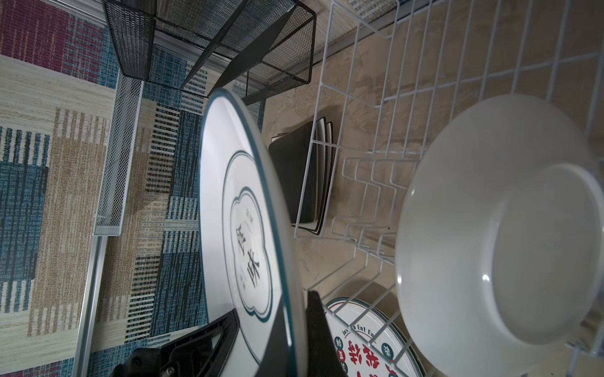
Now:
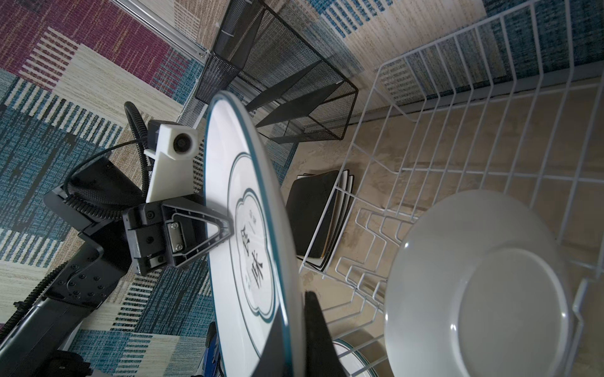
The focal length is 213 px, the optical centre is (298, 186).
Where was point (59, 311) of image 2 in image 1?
moved
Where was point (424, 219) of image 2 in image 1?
[430, 155]
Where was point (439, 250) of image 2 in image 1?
[458, 194]
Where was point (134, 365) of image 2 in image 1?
hidden
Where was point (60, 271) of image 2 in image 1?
moved
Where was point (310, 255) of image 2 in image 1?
[303, 221]
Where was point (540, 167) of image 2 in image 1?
[553, 51]
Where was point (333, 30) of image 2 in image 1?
out of view
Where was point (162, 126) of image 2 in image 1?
moved
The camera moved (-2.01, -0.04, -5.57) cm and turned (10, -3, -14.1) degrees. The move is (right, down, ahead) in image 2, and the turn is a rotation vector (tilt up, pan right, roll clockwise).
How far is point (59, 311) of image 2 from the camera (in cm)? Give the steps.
Same point in image 1: it moved, so can't triangulate
Depth ~ 24.6 cm
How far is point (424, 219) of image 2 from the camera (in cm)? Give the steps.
Same point in image 1: (430, 155)
Lens distortion: small
Without the rotation = (430, 155) rotated by (-10, 3, 14.1) degrees = (445, 227)
Shift in x = 445 - 424 = 21 px
Pixels from centre = 445 - 298 = 147 px
Depth = (focal length * move right - pixels from centre * move ahead) / shift = (213 * (-2.01) - 147 * (-5.57)) / 21 = (-428.13 - (-818.79)) / 21 = 390.66 / 21 = 18.6 cm
